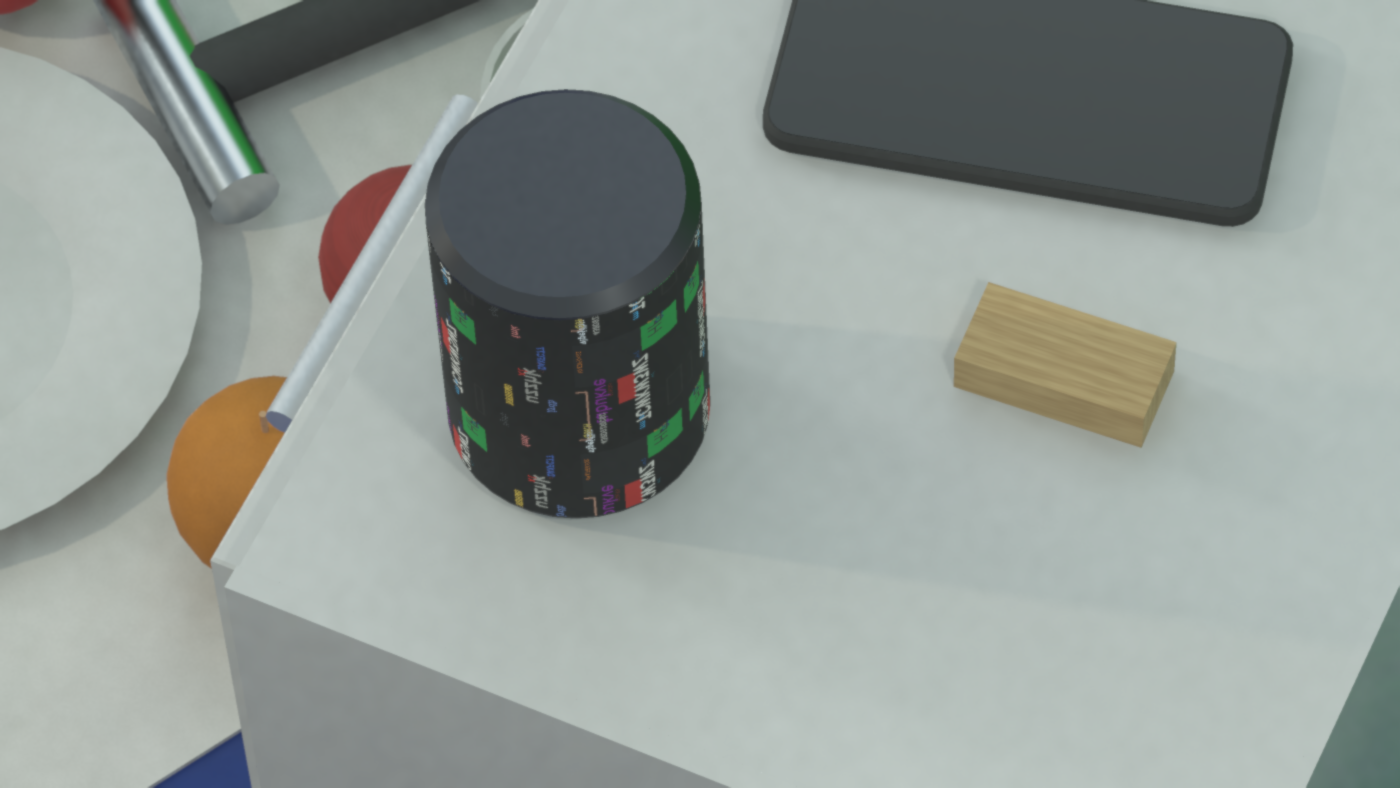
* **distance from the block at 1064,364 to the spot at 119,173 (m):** 0.56
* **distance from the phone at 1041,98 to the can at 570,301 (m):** 0.21
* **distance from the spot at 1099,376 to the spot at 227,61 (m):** 0.56
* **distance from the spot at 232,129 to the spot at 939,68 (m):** 0.45
